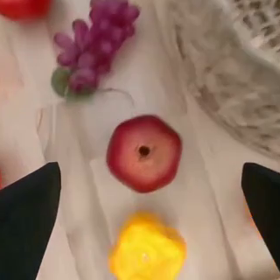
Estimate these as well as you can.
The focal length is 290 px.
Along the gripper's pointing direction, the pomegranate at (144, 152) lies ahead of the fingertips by 6 inches.
